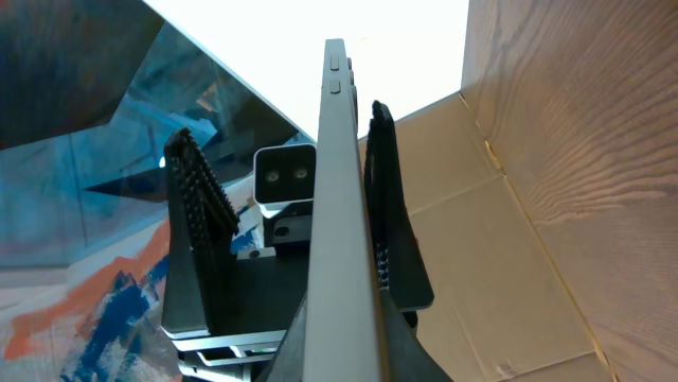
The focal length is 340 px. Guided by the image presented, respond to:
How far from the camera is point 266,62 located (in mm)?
509

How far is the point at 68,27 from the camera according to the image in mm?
415

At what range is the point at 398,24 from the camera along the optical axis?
507 mm

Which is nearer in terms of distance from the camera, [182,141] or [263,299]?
[182,141]

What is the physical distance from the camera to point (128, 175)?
75.0 centimetres

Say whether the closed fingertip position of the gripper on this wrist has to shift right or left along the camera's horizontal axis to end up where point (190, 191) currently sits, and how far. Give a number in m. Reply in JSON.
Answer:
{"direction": "left", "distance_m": 0.055}

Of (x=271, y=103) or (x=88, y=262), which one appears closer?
(x=271, y=103)

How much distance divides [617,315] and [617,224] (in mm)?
210

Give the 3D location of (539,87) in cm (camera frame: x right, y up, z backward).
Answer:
(25.1, 12.5, -42.0)

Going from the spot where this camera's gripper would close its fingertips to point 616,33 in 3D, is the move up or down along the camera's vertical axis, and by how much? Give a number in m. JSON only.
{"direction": "up", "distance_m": 0.156}

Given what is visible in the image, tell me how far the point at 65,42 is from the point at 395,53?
18.44 inches

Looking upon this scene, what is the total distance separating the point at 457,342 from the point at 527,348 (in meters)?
0.135

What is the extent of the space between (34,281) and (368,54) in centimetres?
116.2

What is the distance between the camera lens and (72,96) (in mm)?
510

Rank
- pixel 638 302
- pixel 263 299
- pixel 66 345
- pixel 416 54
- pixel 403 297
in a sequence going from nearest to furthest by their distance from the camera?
pixel 403 297 → pixel 263 299 → pixel 638 302 → pixel 416 54 → pixel 66 345

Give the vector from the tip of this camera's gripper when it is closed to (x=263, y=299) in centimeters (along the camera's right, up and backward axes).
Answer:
(-3.2, -1.4, -5.7)

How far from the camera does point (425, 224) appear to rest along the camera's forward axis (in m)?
0.781

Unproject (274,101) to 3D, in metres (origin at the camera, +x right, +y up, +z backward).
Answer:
(-0.107, 0.154, -0.602)

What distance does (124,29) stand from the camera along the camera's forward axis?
440 millimetres

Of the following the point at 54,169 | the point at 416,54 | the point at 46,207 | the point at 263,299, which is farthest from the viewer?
the point at 46,207

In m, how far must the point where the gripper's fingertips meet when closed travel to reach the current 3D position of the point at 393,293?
0.039

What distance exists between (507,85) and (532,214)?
30.3cm

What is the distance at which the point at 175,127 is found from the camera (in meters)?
0.654

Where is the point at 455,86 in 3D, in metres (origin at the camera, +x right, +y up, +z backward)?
(0.266, 0.228, -0.763)

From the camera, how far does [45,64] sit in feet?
1.474

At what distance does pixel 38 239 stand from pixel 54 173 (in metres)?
0.341
